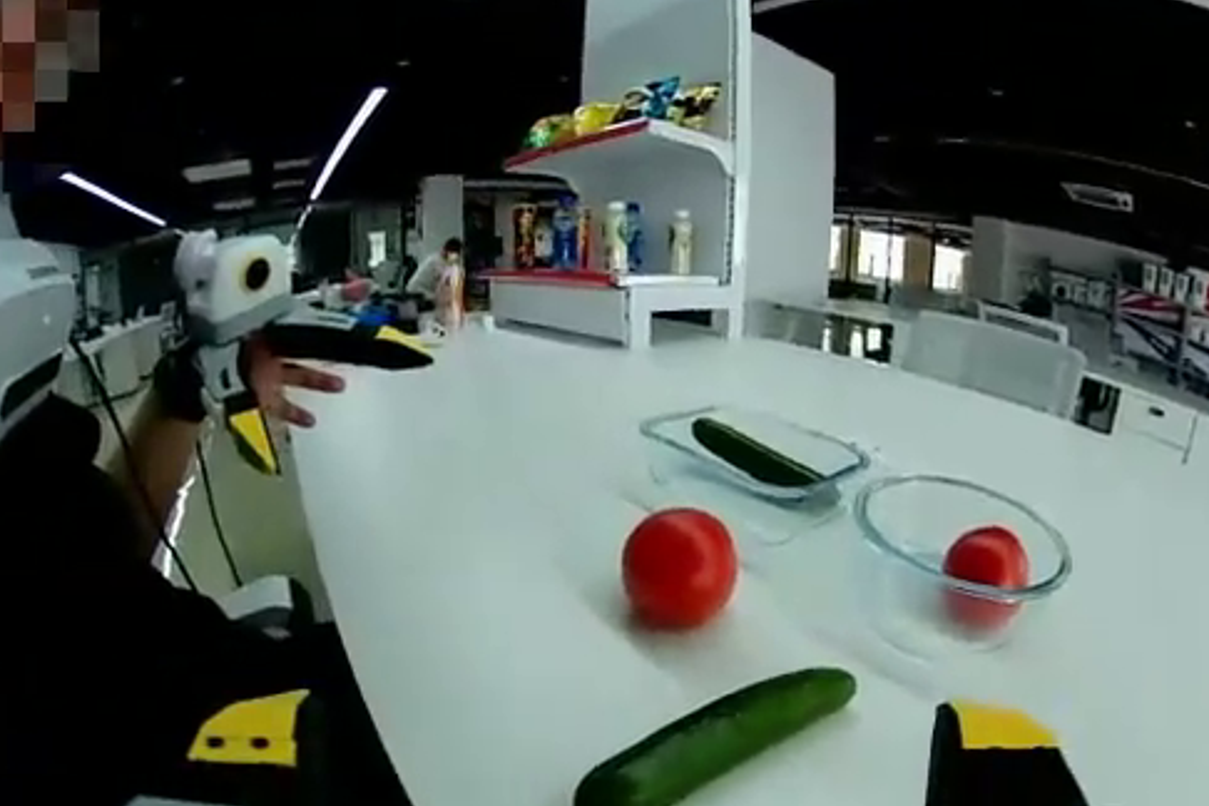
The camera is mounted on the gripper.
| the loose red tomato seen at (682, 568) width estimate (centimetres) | 6.9 |
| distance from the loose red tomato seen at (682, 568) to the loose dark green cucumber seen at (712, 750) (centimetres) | 11.6 |
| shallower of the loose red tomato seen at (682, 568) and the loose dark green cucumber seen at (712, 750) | loose dark green cucumber |
